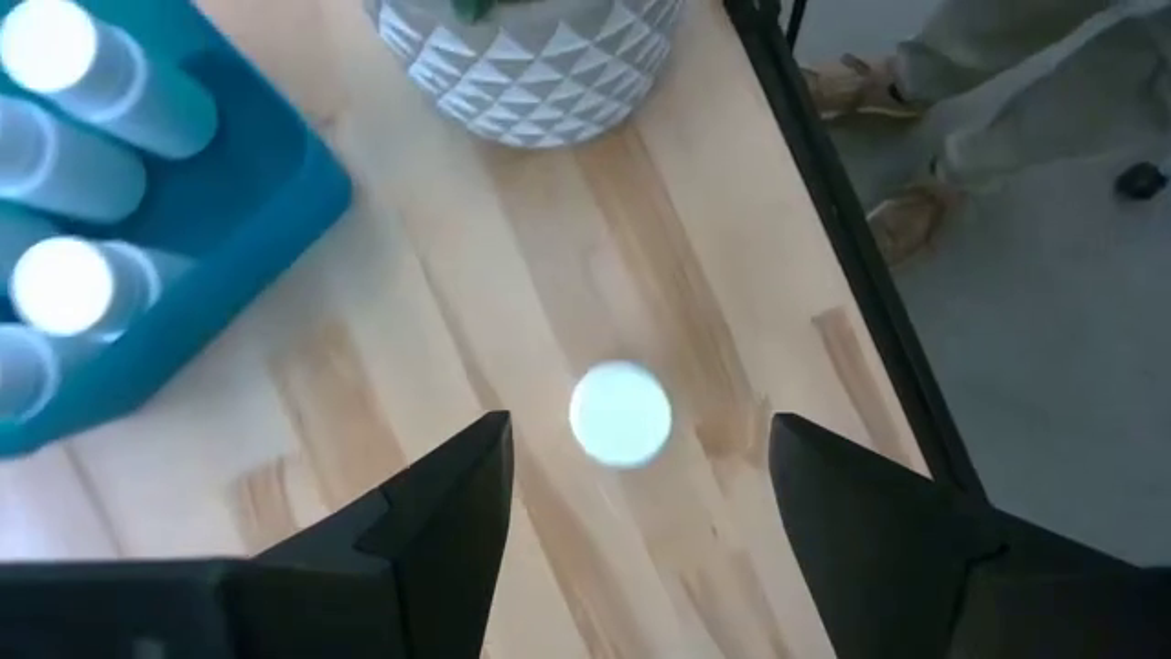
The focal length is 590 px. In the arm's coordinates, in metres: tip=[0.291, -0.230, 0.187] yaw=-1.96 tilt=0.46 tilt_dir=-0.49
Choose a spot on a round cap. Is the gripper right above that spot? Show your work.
Round cap: pixel (619, 405)
Where the gripper would land: (605, 418)
Gap right in the picture ~ 0.005 m
Gap up in the picture ~ 0.005 m
Picture right, in the arm's axes = (cos(yaw), sin(yaw)) = (cos(-1.96), sin(-1.96)) = (-0.379, -0.925)
Picture up, in the arm's axes = (-sin(yaw), cos(yaw)) = (0.925, -0.379)
Move = gap right * picture right + gap up * picture up = 0.005 * (-0.379, -0.925) + 0.005 * (0.925, -0.379) = (0.003, -0.007) m
Target = tip + move = (0.291, -0.230) + (0.003, -0.007) = (0.294, -0.237) m
Length of the move = sqrt(0.003**2 + (-0.007)**2) = 0.008 m
Lined up (within 0.02 m)? 0.008 < 0.02, so yes
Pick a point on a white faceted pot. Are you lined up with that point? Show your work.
White faceted pot: pixel (538, 74)
Where the gripper would land: (605, 418)
Gap right in the picture ~ -0.024 m
Gap up in the picture ~ 0.113 m
Picture right, in the arm's axes = (cos(yaw), sin(yaw)) = (cos(-1.96), sin(-1.96)) = (-0.379, -0.925)
Picture up, in the arm's axes = (-sin(yaw), cos(yaw)) = (0.925, -0.379)
Move = gap right * picture right + gap up * picture up = -0.024 * (-0.379, -0.925) + 0.113 * (0.925, -0.379) = (0.114, -0.021) m
Target = tip + move = (0.291, -0.230) + (0.114, -0.021) = (0.405, -0.251) m
Length of the move = sqrt(0.114**2 + (-0.021)**2) = 0.116 m
Lined up (within 0.02 m)? 0.116 >= 0.02, so no
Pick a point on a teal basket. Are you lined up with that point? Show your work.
Teal basket: pixel (242, 204)
Where the gripper would land: (605, 418)
Gap right in the picture ~ -0.171 m
Gap up in the picture ~ 0.102 m
Picture right, in the arm's axes = (cos(yaw), sin(yaw)) = (cos(-1.96), sin(-1.96)) = (-0.379, -0.925)
Picture up, in the arm's axes = (-sin(yaw), cos(yaw)) = (0.925, -0.379)
Move = gap right * picture right + gap up * picture up = -0.171 * (-0.379, -0.925) + 0.102 * (0.925, -0.379) = (0.159, 0.120) m
Target = tip + move = (0.291, -0.230) + (0.159, 0.120) = (0.450, -0.110) m
Length of the move = sqrt(0.159**2 + 0.120**2) = 0.199 m
Lined up (within 0.02 m)? 0.199 >= 0.02, so no
